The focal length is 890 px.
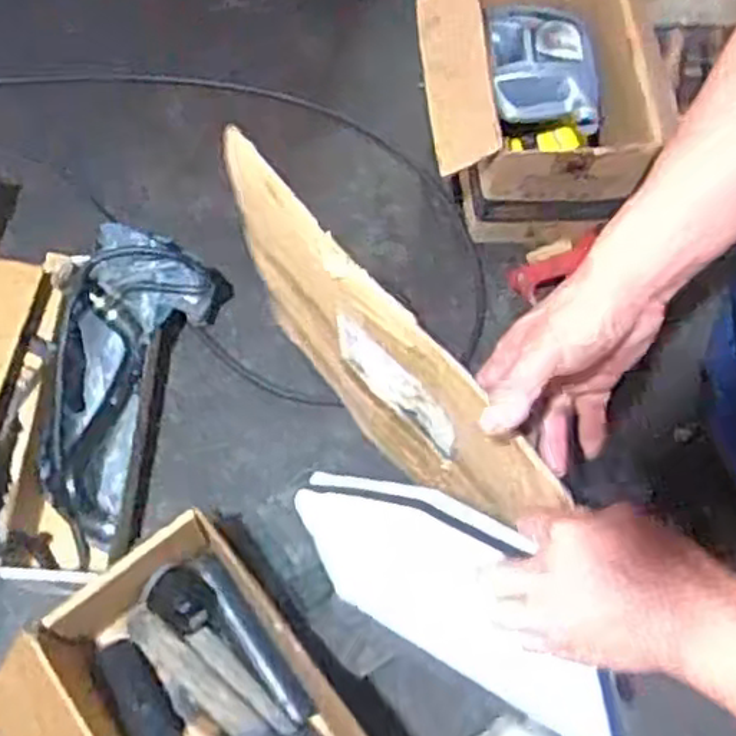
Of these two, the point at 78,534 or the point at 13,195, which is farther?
the point at 13,195

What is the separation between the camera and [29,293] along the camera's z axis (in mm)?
1437

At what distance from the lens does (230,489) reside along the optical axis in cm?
148.1

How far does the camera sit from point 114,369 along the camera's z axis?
1476 mm

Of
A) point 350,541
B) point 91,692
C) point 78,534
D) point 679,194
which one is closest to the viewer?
point 679,194

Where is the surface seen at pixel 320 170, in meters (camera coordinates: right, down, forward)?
(-0.096, -0.400, 1.757)

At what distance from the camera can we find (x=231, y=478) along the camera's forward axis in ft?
4.888

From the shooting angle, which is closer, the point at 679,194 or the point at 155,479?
the point at 679,194

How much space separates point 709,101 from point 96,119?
4.830ft

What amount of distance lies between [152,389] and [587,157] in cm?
83.2

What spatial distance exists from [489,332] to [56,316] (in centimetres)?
74.7

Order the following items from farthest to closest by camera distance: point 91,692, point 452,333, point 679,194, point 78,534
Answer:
point 452,333 > point 78,534 > point 91,692 > point 679,194

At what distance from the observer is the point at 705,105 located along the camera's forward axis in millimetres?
515

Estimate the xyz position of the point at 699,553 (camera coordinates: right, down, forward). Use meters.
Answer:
(0.187, 0.102, 0.531)

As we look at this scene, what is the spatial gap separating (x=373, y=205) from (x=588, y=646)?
1283 mm

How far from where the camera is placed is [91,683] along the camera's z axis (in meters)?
1.293

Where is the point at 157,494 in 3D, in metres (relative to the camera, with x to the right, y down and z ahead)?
(-0.338, 0.197, 1.442)

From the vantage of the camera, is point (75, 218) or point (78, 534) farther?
point (75, 218)

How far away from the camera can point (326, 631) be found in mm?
1374

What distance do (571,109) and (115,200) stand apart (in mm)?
888

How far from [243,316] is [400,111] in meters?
0.619

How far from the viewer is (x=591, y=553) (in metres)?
0.540

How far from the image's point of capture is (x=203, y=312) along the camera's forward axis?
1541 millimetres
